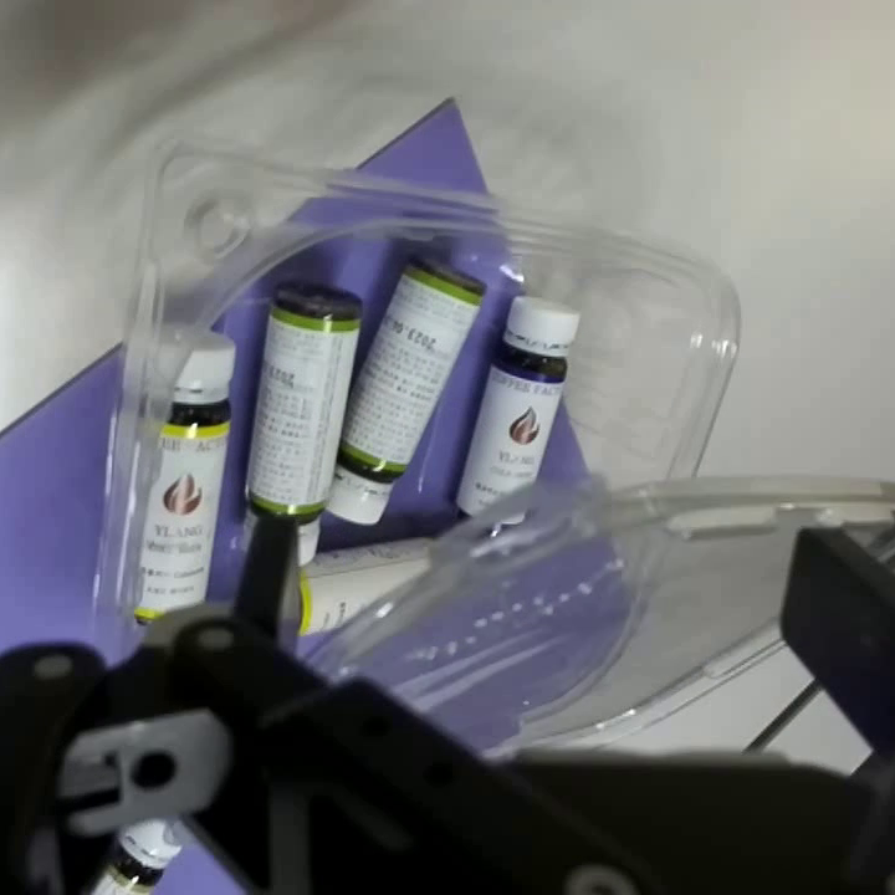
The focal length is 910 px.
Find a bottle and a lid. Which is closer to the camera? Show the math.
Bottle: pixel (436, 300), depth ≈ 25.5 cm
Lid: pixel (541, 321), depth ≈ 28.9 cm
Comparison: 25.5 < 28.9
Answer: bottle
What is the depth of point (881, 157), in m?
0.384
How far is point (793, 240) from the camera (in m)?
0.375
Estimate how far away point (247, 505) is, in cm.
26.8
